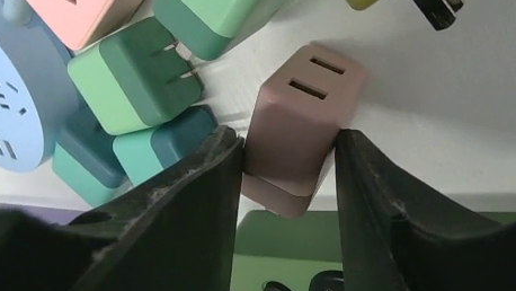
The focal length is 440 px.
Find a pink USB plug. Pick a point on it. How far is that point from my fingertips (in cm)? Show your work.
Where the fingertips would meet: at (289, 137), depth ≈ 14.9 cm
Pink USB plug: at (308, 99), depth ≈ 13.4 cm
Ahead = object depth − fingertip depth = 13.4 − 14.9 = -1.5 cm
Right of the fingertips ≈ 0.6 cm
Down from the fingertips ≈ -1.3 cm
Straight-line distance = √(ahead² + right² + down²) = √((-1.5)² + 0.6² + (-1.3)²) = 2.1 cm
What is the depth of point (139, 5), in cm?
18.7
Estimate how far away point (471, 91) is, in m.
0.145
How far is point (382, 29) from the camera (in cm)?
14.9
